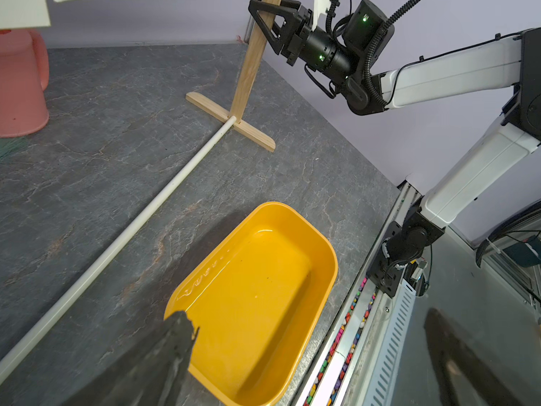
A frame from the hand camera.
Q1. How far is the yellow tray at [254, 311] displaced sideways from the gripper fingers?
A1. 2.8 inches left

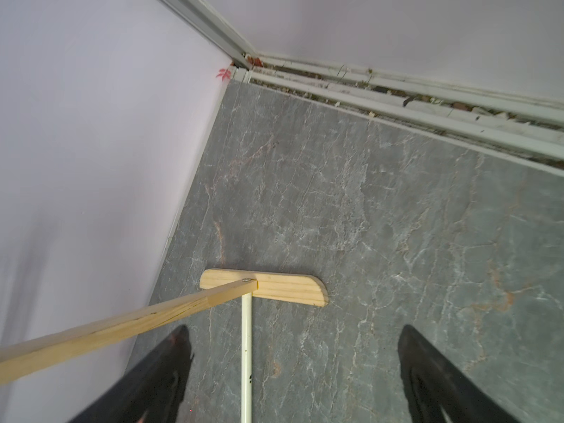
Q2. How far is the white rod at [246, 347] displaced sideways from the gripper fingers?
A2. 2.4 inches left

